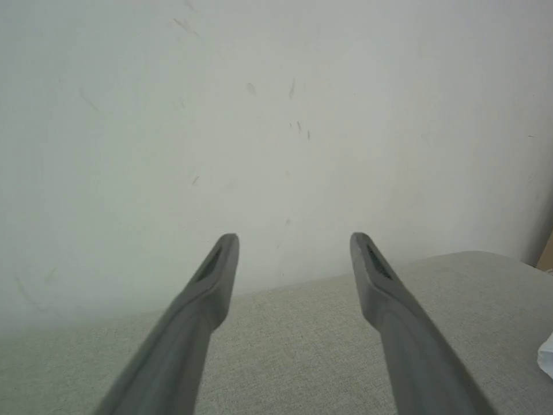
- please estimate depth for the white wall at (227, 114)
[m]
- 0.405 metres or so.
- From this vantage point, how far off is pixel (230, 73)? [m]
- About 0.385 metres from the camera.
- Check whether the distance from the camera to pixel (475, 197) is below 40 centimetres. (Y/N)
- N
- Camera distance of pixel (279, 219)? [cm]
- Roughly 49.9 centimetres from the viewpoint.
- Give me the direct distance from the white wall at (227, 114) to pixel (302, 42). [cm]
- Around 15.1 centimetres, point to point.
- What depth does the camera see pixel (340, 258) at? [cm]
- Pixel (340, 258) sits about 57.9 centimetres away.
